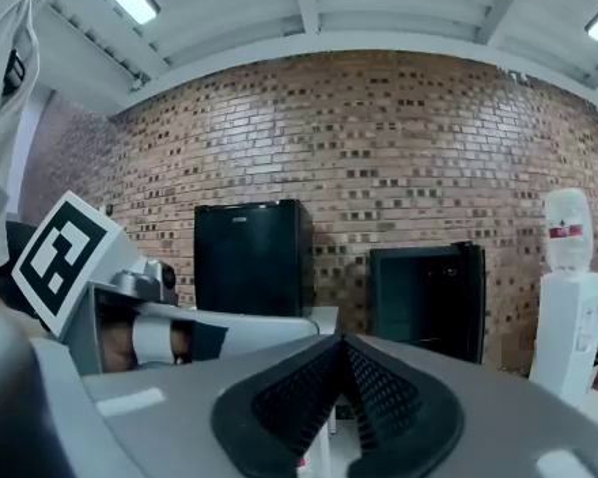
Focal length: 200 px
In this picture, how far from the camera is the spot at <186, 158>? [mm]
Somewhere near 1370 millimetres.
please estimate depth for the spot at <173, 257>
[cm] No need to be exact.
Its depth is about 135 centimetres.
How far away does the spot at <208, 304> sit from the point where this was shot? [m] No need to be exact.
Somewhere near 0.74 metres.
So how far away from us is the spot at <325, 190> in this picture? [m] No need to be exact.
The camera is 1.09 metres from the spot at <325, 190>.
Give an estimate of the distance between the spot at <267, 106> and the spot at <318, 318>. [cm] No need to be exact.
Roughly 130 centimetres in a straight line.
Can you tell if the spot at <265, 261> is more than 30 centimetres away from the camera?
Yes.
